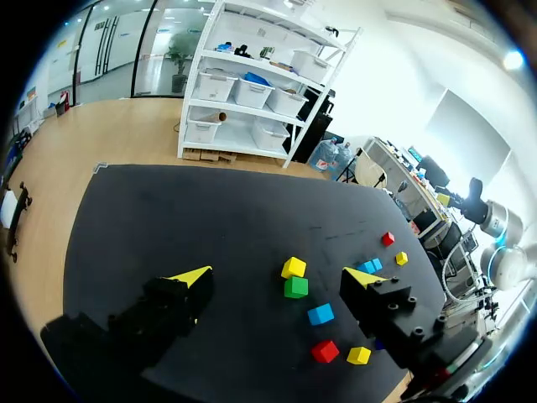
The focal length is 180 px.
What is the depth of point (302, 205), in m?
0.452
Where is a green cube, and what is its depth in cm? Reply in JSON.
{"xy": [295, 285], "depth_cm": 26.7}
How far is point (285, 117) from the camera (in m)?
1.471
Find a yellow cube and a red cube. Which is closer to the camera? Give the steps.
Yellow cube: at (294, 268), depth ~ 28.7 cm
Red cube: at (325, 352), depth ~ 19.7 cm
Comparison: 19.7 < 28.7
Closer: red cube
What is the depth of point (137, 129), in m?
1.421
